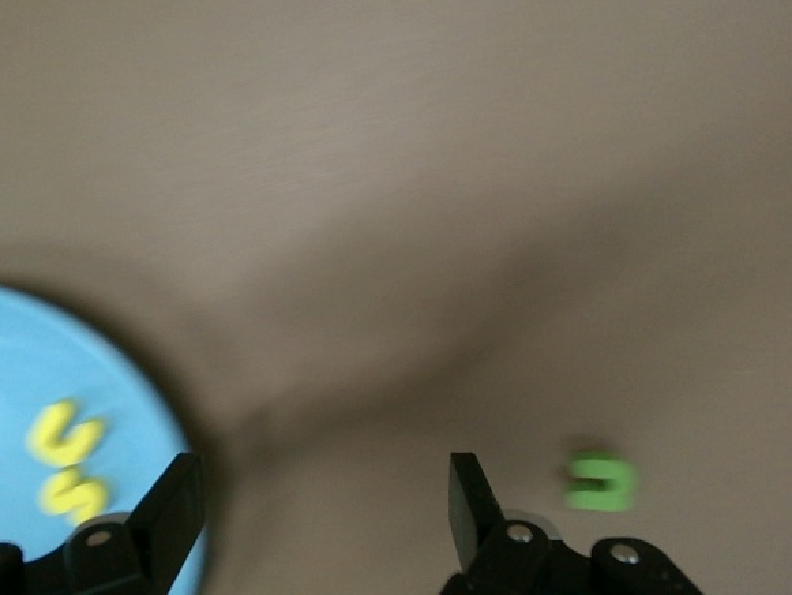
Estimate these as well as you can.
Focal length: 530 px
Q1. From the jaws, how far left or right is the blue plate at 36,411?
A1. 12.8 centimeters left

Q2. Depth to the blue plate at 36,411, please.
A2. 22.4 centimeters

